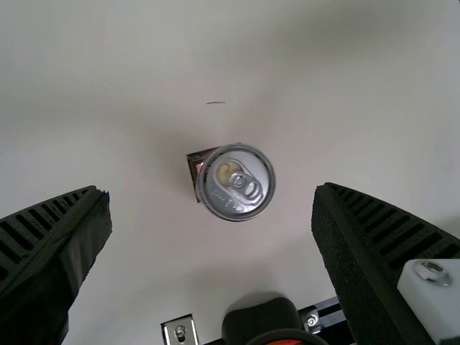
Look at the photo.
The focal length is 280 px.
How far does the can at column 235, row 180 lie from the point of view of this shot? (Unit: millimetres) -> Approximately 198 millimetres.
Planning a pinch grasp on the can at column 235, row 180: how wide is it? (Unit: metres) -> Approximately 0.054 metres.
